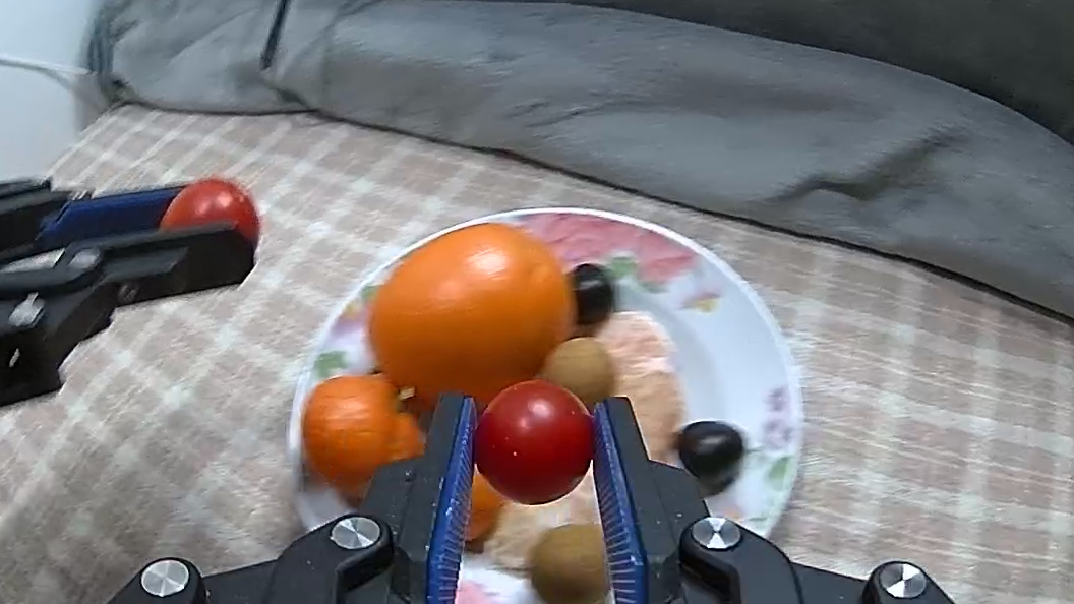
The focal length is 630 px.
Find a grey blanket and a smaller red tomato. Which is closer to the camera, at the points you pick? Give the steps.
Grey blanket: at (800, 138), depth ≈ 27.5 cm
Smaller red tomato: at (534, 432), depth ≈ 11.2 cm
Depths: 11.2 < 27.5
Closer: smaller red tomato
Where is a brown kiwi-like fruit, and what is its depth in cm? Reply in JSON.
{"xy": [569, 575], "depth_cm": 15.3}
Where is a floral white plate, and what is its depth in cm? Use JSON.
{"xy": [737, 373], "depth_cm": 21.7}
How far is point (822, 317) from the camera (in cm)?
25.7
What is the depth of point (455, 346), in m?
0.199
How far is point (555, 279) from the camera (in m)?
0.216
